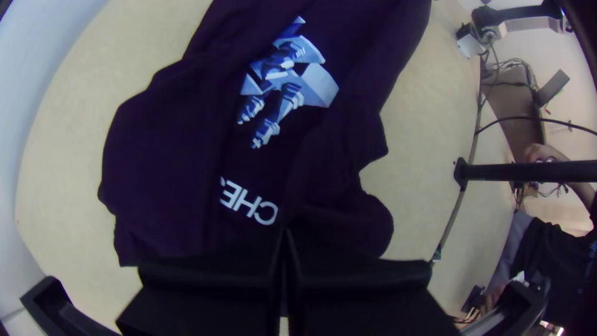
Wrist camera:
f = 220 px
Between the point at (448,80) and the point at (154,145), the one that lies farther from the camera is the point at (448,80).
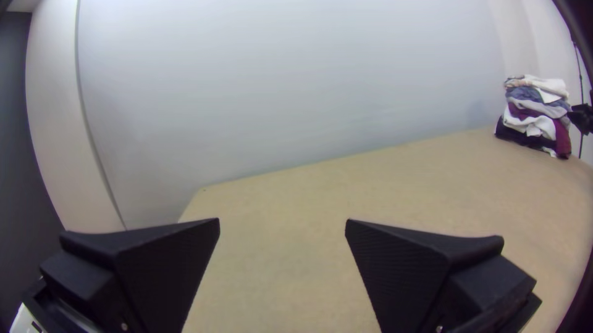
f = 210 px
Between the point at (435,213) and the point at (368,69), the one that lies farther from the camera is the point at (368,69).
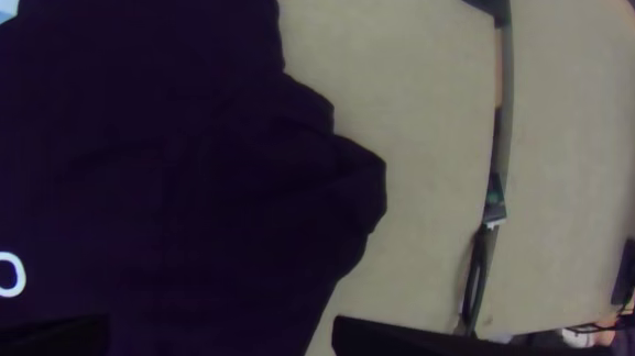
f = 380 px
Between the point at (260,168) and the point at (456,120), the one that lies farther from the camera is the point at (456,120).
